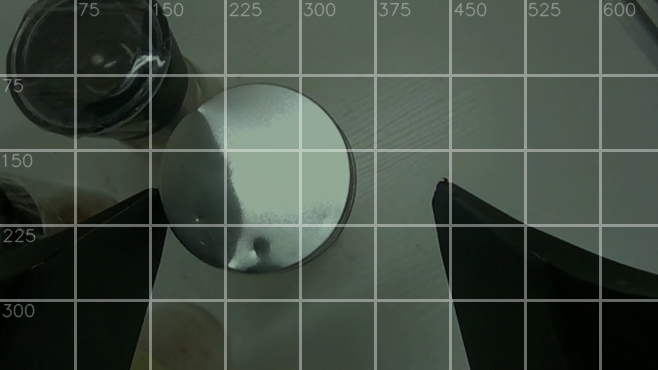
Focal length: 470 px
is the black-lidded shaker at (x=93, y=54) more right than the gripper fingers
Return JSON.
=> {"value": false}
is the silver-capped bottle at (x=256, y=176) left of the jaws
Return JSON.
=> {"value": true}
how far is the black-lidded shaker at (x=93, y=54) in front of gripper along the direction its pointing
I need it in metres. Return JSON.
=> {"value_m": 0.05}
